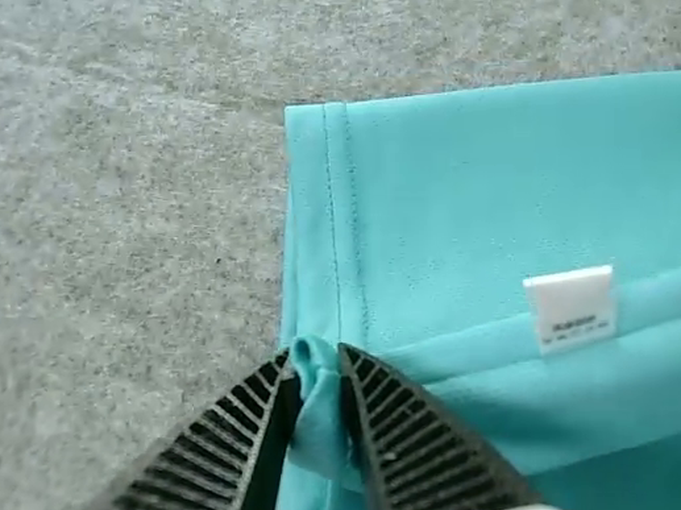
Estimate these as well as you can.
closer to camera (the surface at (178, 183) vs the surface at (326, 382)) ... surface at (326, 382)
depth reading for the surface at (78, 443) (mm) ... 169
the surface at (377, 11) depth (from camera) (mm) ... 207
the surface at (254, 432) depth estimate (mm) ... 101
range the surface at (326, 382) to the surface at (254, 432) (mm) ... 22
